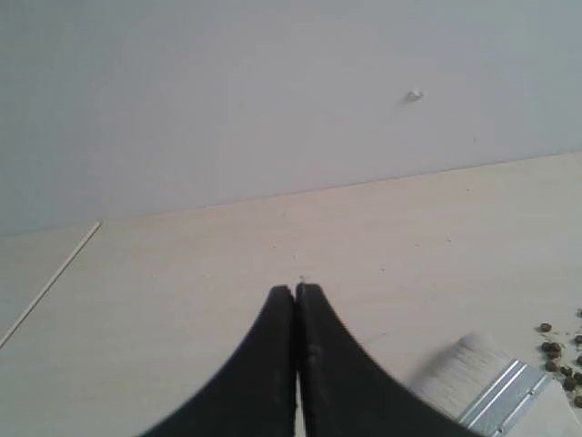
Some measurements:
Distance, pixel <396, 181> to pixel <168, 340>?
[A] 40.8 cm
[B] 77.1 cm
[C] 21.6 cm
A
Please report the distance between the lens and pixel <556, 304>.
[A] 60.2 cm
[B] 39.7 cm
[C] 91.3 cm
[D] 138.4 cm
B
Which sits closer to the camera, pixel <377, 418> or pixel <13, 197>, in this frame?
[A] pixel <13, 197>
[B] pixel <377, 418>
B
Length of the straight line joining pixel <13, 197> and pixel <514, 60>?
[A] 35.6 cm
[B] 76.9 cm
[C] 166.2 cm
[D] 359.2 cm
B
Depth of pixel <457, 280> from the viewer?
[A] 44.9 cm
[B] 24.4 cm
A
